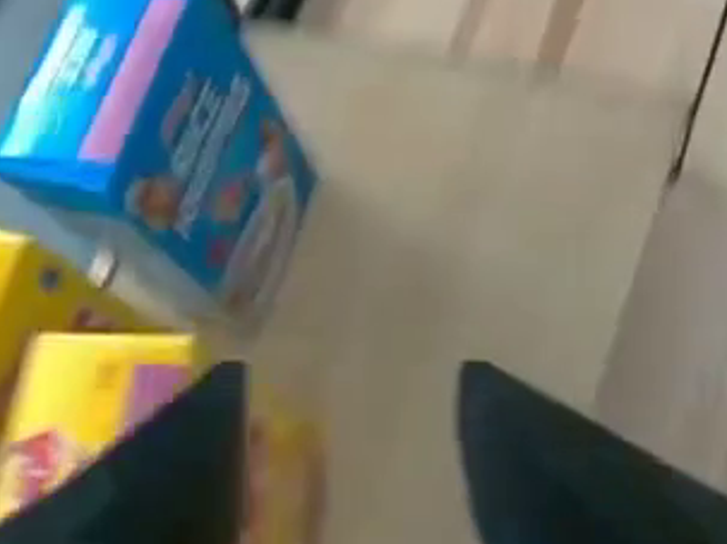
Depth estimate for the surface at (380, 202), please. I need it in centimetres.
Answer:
31.0
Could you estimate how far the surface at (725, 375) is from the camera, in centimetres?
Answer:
30.4
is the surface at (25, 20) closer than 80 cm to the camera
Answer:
No
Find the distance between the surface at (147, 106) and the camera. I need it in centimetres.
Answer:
19.9
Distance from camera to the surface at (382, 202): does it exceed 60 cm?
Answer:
No
